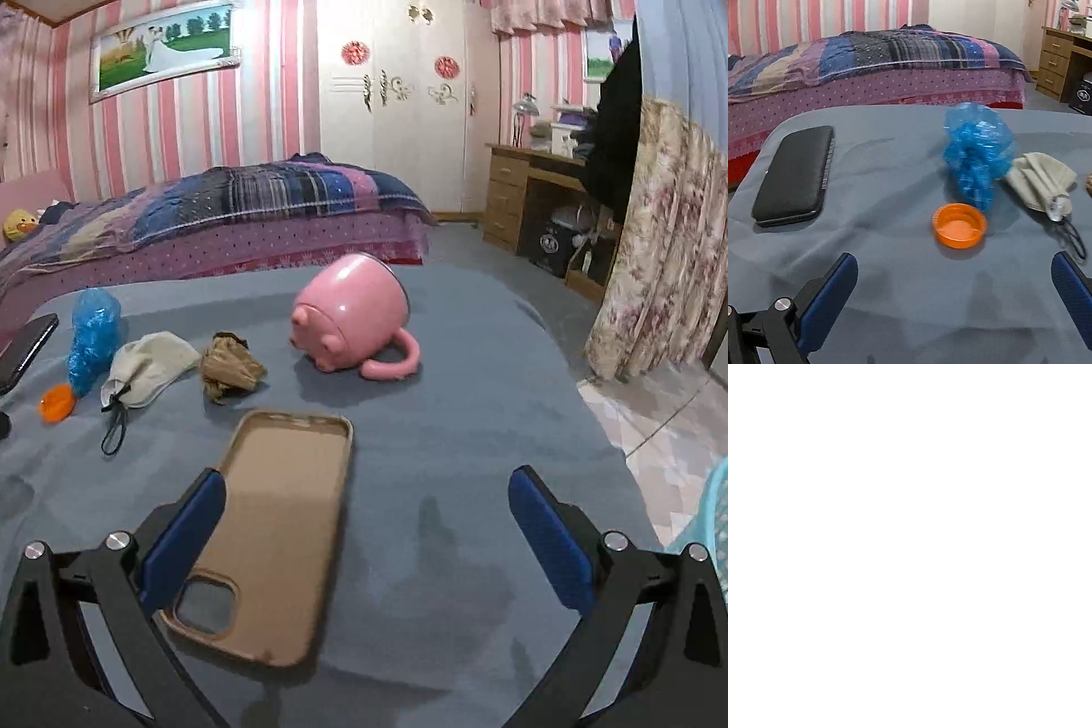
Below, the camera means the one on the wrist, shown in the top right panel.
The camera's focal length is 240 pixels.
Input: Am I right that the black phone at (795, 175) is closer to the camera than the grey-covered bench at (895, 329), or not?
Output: No.
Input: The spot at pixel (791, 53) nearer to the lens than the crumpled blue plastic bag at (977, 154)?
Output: No.
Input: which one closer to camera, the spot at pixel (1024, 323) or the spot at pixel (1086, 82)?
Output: The spot at pixel (1024, 323).
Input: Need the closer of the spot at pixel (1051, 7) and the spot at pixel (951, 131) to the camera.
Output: The spot at pixel (951, 131).
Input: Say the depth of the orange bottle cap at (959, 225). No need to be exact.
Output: 191 mm.
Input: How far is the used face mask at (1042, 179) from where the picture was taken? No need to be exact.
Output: 194 mm.
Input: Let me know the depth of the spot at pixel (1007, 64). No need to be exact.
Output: 1012 mm.
